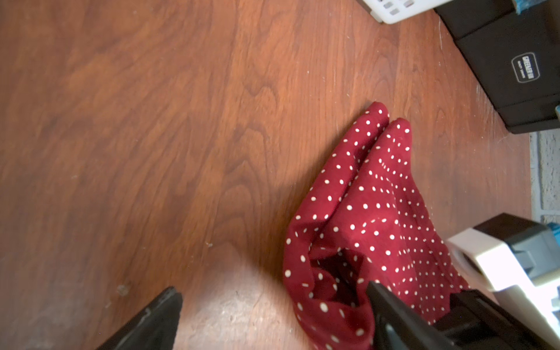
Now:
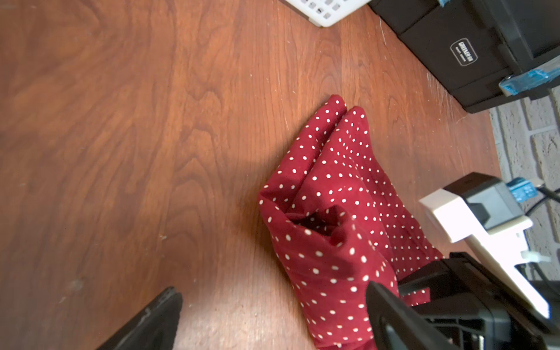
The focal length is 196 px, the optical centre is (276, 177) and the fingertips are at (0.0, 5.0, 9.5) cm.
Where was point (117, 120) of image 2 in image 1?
[173, 111]
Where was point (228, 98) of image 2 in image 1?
[283, 96]
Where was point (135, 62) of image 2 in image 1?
[194, 46]
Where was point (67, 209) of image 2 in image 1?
[118, 207]
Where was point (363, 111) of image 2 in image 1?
[408, 125]
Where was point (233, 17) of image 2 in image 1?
[296, 3]
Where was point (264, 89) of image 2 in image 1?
[319, 89]
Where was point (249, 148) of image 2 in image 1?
[299, 154]
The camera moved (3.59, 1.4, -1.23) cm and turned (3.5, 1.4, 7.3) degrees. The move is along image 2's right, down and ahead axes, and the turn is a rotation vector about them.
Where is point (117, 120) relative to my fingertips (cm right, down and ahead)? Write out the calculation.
Same point in image 1: (173, 111)
Lens distortion: small
With the camera's turn undone = (173, 111) rotated by (-3.5, -1.4, -7.3) degrees = (162, 137)
Parallax in x = 162 - 117 = 45 px
Pixels from centre = 162 - 276 = -114 px
Depth = (focal length · move right - pixels from centre · move ahead) / parallax = (196 · 3.59 - (-114) · (-1.23)) / 45 = (703.64 - 140.22) / 45 = 563.42 / 45 = 12.5 cm
Right of the camera ≈ -10.2 cm
Down from the camera ≈ -3.4 cm
Offset = (right, down, depth) - fingertips = (-10.2, -3.4, 12.5) - (0.0, 5.0, 9.5) = (-10.2, -8.4, 3.0) cm
If I closed now, would that point be between the fingertips? no
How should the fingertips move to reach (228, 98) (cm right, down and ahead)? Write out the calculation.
Same point in image 1: (283, 96)
Lens distortion: small
With the camera's turn undone = (283, 96) rotated by (-3.5, -1.4, -7.3) degrees = (269, 110)
Parallax in x = 269 - 228 = 41 px
Pixels from centre = 269 - 276 = -7 px
Depth = (focal length · move right - pixels from centre · move ahead) / parallax = (196 · 3.59 - (-7) · (-1.23)) / 41 = (703.64 - 8.61) / 41 = 695.03 / 41 = 17.0 cm
Right of the camera ≈ -4.2 cm
Down from the camera ≈ -6.4 cm
Offset = (right, down, depth) - fingertips = (-4.2, -6.4, 17.0) - (0.0, 5.0, 9.5) = (-4.2, -11.4, 7.5) cm
If I closed now, would that point be between the fingertips? no
